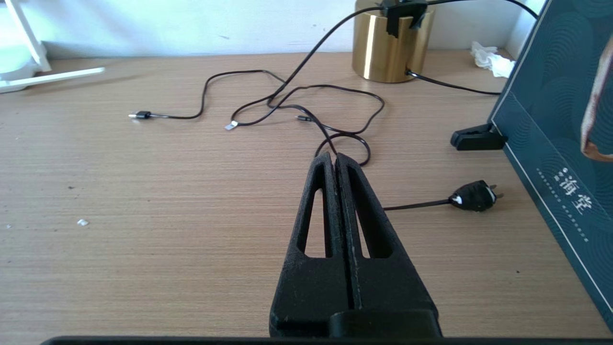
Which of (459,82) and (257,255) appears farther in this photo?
(459,82)

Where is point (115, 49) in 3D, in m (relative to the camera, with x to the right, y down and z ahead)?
(-0.360, -0.234, 0.589)

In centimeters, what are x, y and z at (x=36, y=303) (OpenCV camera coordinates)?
(-24.5, 11.9, 28.4)

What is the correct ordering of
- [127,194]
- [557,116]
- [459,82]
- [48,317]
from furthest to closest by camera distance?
[459,82] → [127,194] → [557,116] → [48,317]

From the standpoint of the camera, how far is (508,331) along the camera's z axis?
25.7 cm

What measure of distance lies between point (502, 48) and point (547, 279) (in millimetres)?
465

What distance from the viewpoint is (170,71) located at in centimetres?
55.9

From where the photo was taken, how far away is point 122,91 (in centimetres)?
51.8

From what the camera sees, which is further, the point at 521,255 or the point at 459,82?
the point at 459,82

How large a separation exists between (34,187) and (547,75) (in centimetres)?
59.9

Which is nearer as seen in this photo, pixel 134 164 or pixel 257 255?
pixel 257 255

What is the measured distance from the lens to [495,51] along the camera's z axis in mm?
538

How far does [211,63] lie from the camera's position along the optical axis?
575 millimetres

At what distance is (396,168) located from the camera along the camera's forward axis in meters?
0.39

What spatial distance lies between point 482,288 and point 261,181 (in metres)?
0.25

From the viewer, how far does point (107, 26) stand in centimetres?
55.9

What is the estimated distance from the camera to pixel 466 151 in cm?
40.5

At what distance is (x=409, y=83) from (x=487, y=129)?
15.4 cm

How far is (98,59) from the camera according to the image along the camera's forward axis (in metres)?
0.60

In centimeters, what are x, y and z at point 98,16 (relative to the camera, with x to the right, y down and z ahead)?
(-36.2, -27.4, 54.6)

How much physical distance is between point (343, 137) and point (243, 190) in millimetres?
155

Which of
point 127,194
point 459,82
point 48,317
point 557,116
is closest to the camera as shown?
point 48,317

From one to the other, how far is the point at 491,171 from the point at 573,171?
0.301 feet
